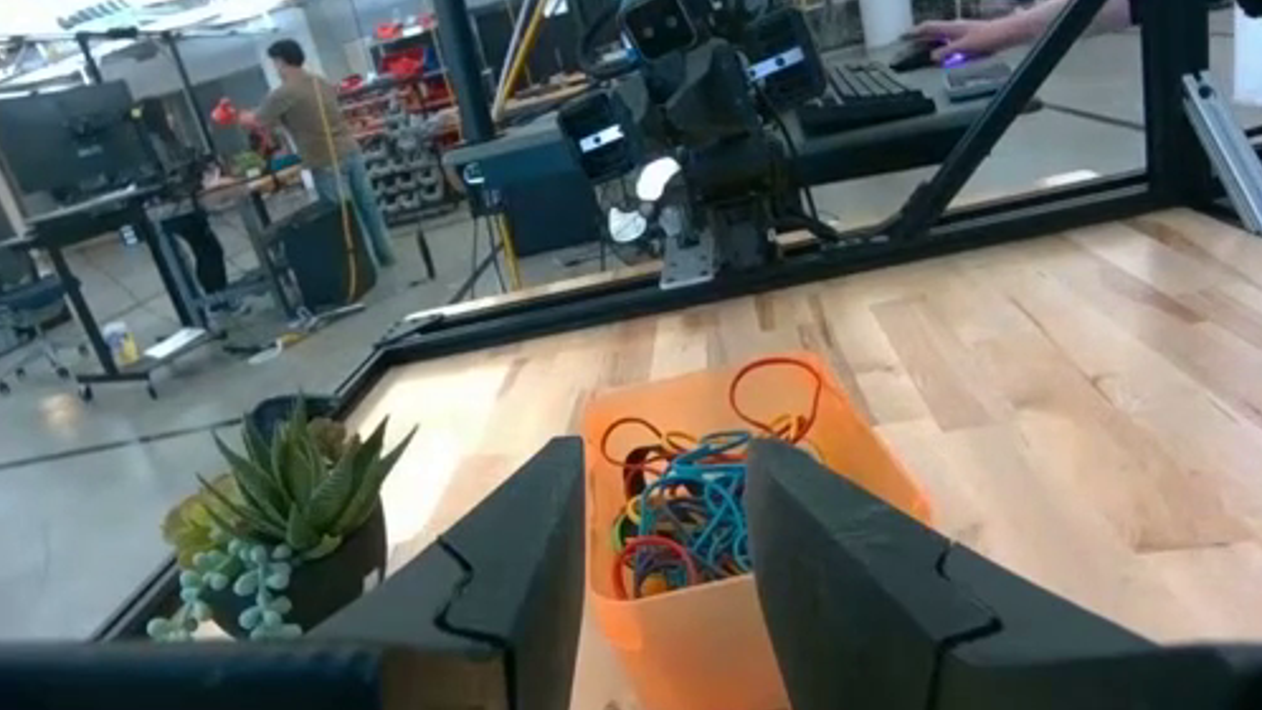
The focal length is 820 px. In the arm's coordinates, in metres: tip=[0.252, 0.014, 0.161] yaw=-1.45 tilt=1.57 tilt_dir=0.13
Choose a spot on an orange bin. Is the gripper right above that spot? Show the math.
Orange bin: pixel (690, 640)
Where the gripper would land: below the picture
Error right in the picture: about -0.011 m
Error up in the picture: about 0.102 m
Picture right, in the arm's axes = (cos(yaw), sin(yaw)) = (cos(-1.45), sin(-1.45)) = (0.121, -0.993)
Picture up, in the arm's axes = (-sin(yaw), cos(yaw)) = (0.993, 0.121)
Move = error right * picture right + error up * picture up = -0.011 * (0.121, -0.993) + 0.102 * (0.993, 0.121) = (0.100, 0.023) m
Target = tip + move = (0.252, 0.014) + (0.100, 0.023) = (0.352, 0.037) m
Distance to move = sqrt(0.100^2 + 0.023^2) = 0.103 m
Lined up (within 0.02 m)? 0.103 >= 0.02, so no
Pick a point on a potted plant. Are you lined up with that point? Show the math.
Potted plant: pixel (312, 554)
Where the gripper would land: below the picture
Error right in the picture: about -0.158 m
Error up in the picture: about 0.185 m
Picture right, in the arm's axes = (cos(yaw), sin(yaw)) = (cos(-1.45), sin(-1.45)) = (0.121, -0.993)
Picture up, in the arm's axes = (-sin(yaw), cos(yaw)) = (0.993, 0.121)
Move = error right * picture right + error up * picture up = -0.158 * (0.121, -0.993) + 0.185 * (0.993, 0.121) = (0.165, 0.179) m
Target = tip + move = (0.252, 0.014) + (0.165, 0.179) = (0.417, 0.193) m
Distance to move = sqrt(0.165^2 + 0.179^2) = 0.243 m
Lined up (within 0.02 m)? 0.243 >= 0.02, so no
